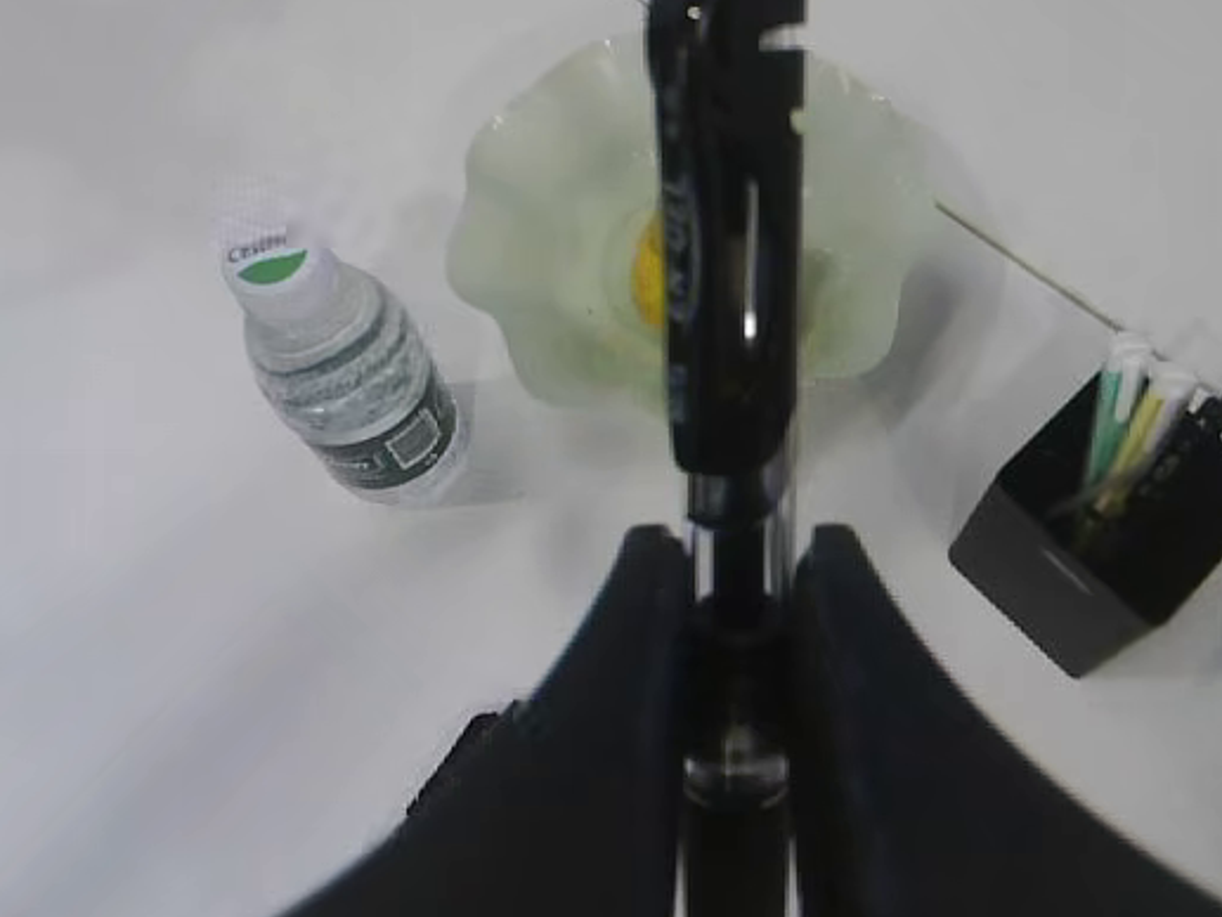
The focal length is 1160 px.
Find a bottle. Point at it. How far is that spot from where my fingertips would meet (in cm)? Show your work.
Where the fingertips would meet: pixel (733, 559), depth ≈ 12.1 cm
Bottle: pixel (346, 376), depth ≈ 42.1 cm
Forward = object depth − fingertip depth = 42.1 − 12.1 = 30.0 cm
Right of the fingertips ≈ -14.3 cm
Down from the fingertips ≈ -0.3 cm
Total distance = √(forward² + right² + down²) = √(30.0² + (-14.3)² + (-0.3)²) = 33.2 cm
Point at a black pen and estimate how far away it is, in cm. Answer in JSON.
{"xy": [729, 220], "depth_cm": 9.7}
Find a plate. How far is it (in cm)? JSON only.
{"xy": [868, 197], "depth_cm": 55.9}
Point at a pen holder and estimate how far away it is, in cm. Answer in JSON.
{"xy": [1119, 551], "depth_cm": 43.1}
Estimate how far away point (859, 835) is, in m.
0.069
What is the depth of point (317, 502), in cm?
52.0
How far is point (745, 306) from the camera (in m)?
0.099
